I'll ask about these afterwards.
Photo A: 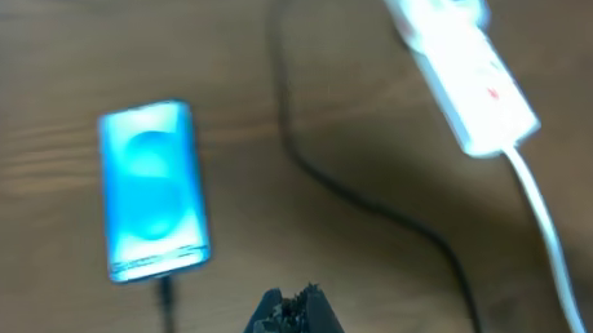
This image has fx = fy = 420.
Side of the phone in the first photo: left.
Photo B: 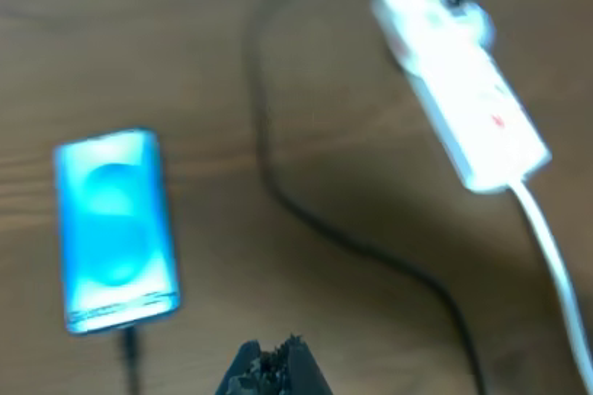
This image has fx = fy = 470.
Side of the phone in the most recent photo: left.
